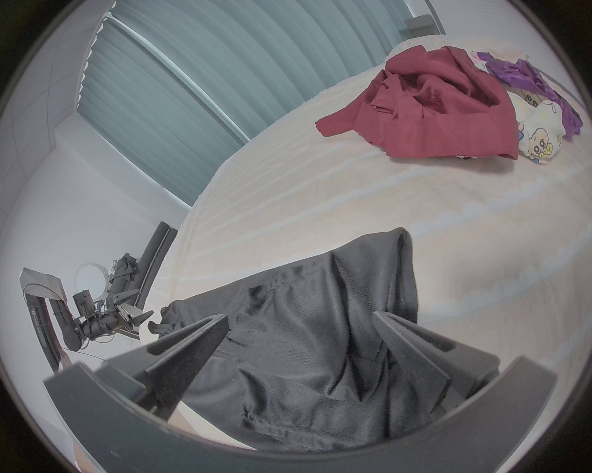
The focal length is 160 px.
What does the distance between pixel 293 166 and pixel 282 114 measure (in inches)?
49.00

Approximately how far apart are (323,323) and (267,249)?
145 millimetres

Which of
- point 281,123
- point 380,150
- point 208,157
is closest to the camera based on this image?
point 380,150

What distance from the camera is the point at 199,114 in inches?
45.85

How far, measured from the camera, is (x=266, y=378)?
12.9 cm

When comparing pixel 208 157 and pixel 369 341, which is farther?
pixel 208 157

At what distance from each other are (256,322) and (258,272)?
0.07m

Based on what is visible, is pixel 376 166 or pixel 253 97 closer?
pixel 376 166

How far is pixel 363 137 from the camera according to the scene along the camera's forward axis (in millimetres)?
254

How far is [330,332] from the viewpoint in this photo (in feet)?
0.41

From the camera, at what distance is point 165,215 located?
6.297ft

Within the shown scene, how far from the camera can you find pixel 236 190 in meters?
0.52

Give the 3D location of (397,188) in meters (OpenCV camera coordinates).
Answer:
(0.121, -0.056, 0.164)

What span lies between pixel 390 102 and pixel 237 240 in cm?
36.4

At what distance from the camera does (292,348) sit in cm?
13.8

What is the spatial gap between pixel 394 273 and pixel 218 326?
137mm

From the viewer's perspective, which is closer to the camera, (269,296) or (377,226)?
(377,226)

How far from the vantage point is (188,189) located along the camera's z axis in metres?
1.97

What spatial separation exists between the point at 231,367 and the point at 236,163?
961 millimetres

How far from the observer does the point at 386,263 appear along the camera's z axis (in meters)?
0.13

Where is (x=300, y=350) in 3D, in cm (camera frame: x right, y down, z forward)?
(0.4, 10.9, 13.2)

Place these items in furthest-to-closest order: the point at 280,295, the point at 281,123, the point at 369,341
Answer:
the point at 281,123 → the point at 280,295 → the point at 369,341

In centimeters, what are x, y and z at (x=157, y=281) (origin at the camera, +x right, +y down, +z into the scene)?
(-75.4, 24.5, 68.6)
